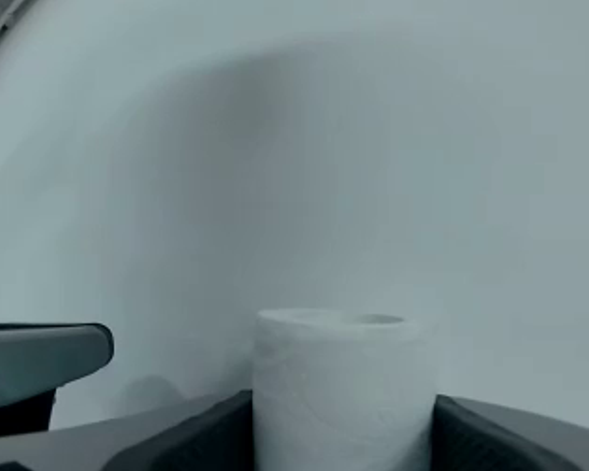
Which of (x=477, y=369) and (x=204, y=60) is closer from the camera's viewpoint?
(x=477, y=369)

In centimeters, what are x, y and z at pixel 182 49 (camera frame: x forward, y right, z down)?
(22.3, -10.2, -16.0)

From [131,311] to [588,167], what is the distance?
323 mm

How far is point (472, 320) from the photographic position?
4.81 inches

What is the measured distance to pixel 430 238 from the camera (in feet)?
0.45

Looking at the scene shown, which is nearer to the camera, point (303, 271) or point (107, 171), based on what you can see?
point (303, 271)

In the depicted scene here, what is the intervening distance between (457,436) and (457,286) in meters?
0.08

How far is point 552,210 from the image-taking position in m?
0.12

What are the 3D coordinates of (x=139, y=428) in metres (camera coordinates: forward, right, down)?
(0.071, -0.048, 0.055)

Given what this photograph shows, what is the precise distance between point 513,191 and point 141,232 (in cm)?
24.9

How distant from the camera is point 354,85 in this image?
170mm

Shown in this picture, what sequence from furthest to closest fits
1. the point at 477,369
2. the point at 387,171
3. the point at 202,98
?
the point at 202,98 > the point at 387,171 > the point at 477,369

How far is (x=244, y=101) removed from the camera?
196 millimetres

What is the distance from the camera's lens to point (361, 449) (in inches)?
3.00

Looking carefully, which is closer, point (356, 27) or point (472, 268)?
point (472, 268)

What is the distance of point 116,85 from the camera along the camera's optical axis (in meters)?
0.24

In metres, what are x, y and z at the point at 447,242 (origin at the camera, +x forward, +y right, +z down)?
(0.134, 0.080, 0.003)

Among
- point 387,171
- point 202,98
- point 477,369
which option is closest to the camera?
point 477,369

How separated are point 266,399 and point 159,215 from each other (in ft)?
0.52

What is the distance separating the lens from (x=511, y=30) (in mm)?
140

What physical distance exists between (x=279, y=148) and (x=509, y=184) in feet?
0.46

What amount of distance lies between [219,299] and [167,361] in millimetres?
64

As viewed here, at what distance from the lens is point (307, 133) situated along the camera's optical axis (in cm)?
17.5
